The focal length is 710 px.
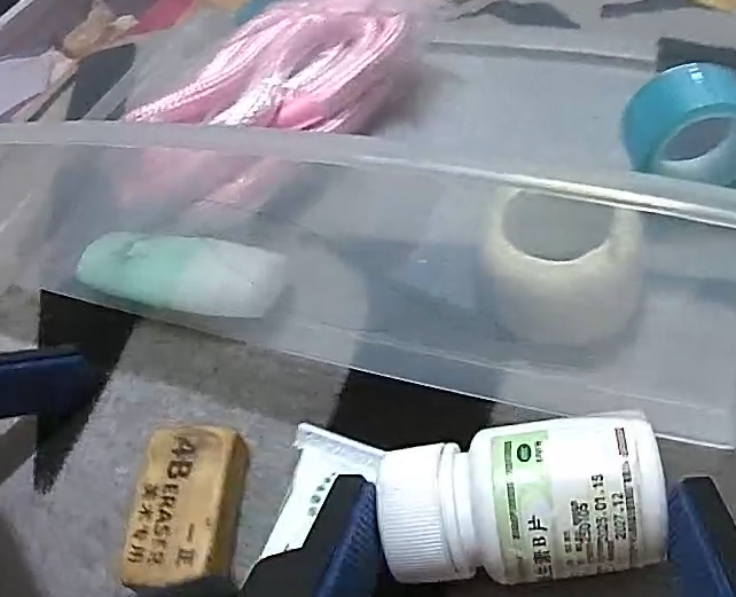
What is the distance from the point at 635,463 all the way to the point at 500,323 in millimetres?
37

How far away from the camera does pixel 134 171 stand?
0.461 feet

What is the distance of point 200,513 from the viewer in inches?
5.74

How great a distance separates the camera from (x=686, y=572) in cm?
9.5

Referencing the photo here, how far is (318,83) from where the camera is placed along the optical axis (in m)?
0.22

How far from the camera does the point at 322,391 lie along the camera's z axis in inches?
6.72

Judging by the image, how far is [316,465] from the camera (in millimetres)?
147

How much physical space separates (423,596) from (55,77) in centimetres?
22.0

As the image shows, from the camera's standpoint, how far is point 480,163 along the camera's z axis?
0.10 m

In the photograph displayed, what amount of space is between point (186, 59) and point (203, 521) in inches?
8.73

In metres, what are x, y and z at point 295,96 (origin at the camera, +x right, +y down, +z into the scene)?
(-0.025, -0.064, 0.220)

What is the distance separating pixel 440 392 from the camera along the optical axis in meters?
0.16

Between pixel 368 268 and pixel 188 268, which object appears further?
pixel 188 268

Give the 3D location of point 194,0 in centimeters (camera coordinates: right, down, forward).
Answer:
(-8.2, -13.1, 29.1)

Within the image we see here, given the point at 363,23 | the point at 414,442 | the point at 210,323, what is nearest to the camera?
the point at 414,442

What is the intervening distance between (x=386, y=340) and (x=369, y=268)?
0.97 inches

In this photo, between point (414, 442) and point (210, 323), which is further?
point (210, 323)

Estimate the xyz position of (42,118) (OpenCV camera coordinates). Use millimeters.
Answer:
(-124, -66, 240)

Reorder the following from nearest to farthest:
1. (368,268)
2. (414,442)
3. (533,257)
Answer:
(533,257) < (368,268) < (414,442)

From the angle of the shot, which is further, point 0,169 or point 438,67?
point 438,67

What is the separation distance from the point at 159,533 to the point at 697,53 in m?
0.22

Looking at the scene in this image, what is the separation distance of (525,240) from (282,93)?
0.441 ft

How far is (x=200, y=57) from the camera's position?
0.996 ft
